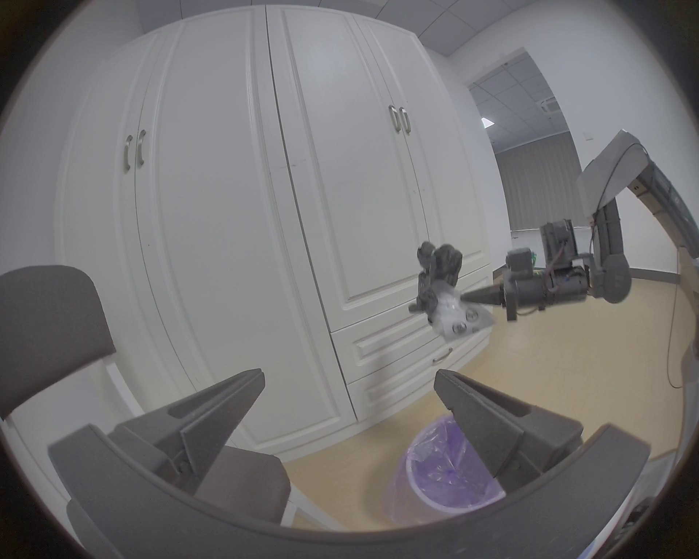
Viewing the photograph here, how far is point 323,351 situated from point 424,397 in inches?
20.39

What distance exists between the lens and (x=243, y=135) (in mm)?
354

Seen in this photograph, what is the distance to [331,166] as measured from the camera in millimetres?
448

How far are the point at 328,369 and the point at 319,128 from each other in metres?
0.67

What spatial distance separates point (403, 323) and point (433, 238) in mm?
302

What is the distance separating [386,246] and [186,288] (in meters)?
0.53

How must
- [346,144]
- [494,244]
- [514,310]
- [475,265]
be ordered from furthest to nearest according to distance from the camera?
[494,244], [475,265], [346,144], [514,310]

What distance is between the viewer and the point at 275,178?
40.1 cm

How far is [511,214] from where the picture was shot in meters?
4.51

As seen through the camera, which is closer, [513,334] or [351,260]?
[351,260]

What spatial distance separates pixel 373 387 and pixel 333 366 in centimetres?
17.7

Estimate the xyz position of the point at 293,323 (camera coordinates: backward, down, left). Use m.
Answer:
(-0.453, 0.108, 0.139)

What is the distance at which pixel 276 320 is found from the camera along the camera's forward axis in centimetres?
43.7

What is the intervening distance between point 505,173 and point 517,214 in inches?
54.08

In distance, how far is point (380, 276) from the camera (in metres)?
0.53

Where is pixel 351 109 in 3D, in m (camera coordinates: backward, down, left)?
(-0.447, -0.514, -0.007)

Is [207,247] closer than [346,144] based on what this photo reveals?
Yes

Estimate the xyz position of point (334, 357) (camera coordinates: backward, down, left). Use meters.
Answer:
(-0.503, 0.216, 0.042)

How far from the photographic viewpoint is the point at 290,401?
467mm

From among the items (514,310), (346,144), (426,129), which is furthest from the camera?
(426,129)

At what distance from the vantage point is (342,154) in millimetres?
455

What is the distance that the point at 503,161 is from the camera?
14.424ft

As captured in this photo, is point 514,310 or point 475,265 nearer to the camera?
point 514,310
